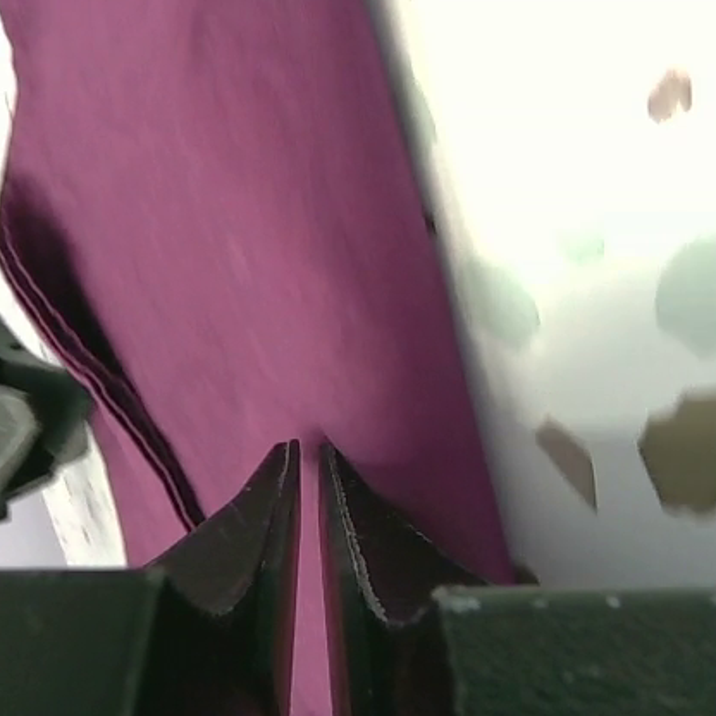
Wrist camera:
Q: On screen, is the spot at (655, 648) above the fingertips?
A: No.
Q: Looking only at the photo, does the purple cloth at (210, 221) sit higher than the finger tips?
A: Yes.
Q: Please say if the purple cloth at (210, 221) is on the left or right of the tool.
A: Left.
